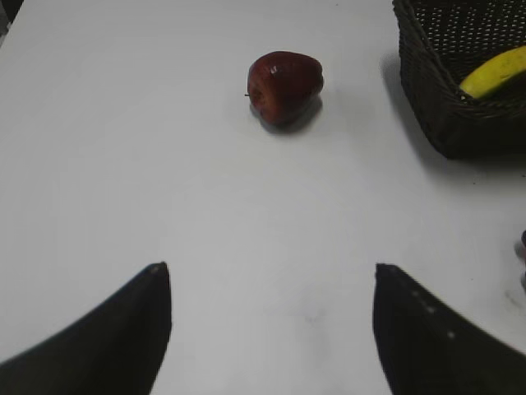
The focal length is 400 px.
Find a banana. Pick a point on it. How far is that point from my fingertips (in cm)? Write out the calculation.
Where the fingertips would meet: at (272, 294), depth ≈ 12.0 cm
Banana: at (495, 73), depth ≈ 42.8 cm
Forward = object depth − fingertip depth = 42.8 − 12.0 = 30.8 cm
Right of the fingertips ≈ 24.0 cm
Down from the fingertips ≈ -15.0 cm
Straight-line distance = √(forward² + right² + down²) = √(30.8² + 24.0² + (-15.0)²) = 41.8 cm
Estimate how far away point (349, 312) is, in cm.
34.1
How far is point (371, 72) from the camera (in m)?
0.505
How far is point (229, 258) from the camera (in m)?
0.368
